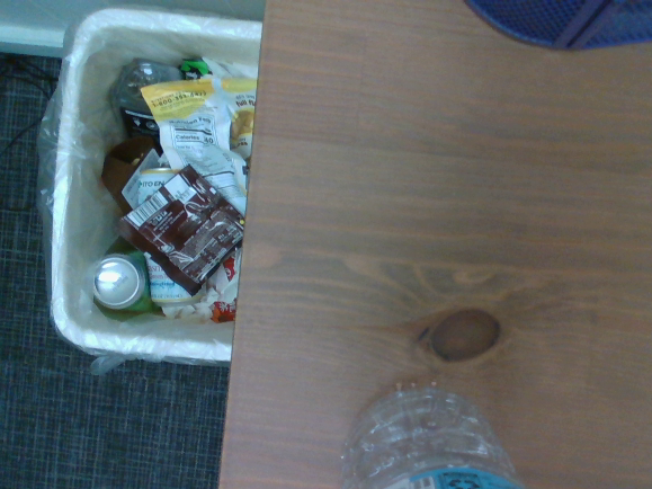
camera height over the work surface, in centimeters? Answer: About 28.0 cm
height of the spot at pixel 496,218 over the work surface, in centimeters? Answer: About 0.0 cm
